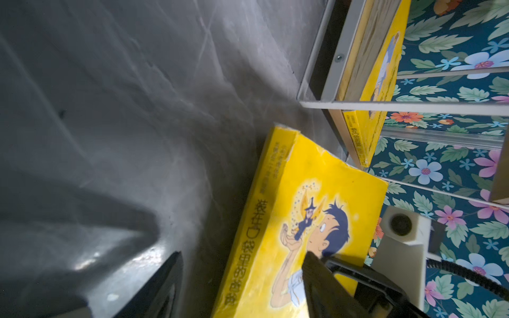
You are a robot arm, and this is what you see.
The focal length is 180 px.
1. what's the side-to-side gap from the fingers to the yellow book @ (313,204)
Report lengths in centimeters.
5.2 right
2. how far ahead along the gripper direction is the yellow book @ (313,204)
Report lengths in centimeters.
4.1
